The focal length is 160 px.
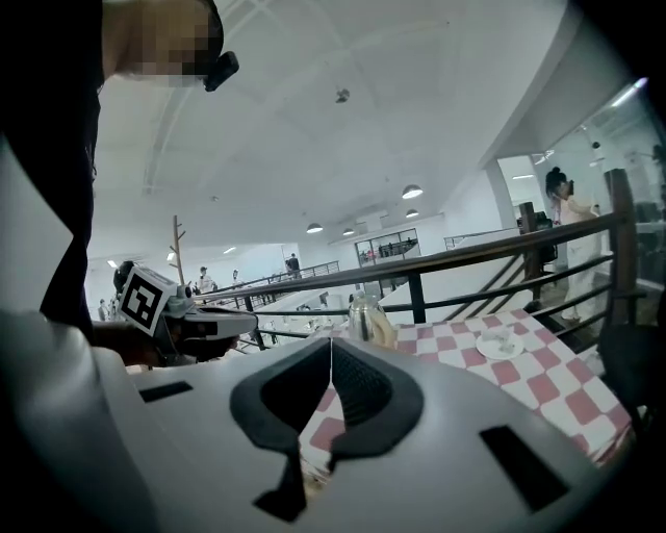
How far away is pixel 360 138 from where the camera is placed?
283.4 centimetres

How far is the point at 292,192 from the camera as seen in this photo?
4206 millimetres

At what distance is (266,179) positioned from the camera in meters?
3.441

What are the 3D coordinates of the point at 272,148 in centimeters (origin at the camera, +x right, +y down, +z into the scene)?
(-125.3, -234.6, 264.5)

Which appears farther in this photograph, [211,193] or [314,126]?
[211,193]

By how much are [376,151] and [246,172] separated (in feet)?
10.039

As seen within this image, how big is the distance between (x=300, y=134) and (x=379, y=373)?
3617mm

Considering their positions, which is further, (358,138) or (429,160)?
(429,160)

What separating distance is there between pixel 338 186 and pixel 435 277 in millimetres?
3770

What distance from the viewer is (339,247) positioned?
280.90 inches

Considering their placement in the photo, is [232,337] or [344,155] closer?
[232,337]

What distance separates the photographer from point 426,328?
57.3cm

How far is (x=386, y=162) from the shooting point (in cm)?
360.3

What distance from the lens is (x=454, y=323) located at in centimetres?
53.2

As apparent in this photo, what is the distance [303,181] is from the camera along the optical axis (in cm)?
391.4

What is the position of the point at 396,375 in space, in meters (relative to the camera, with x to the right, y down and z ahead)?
(0.030, 0.053, 0.062)

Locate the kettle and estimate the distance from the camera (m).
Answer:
[364,318], 0.477 m

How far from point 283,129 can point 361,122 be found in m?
1.492
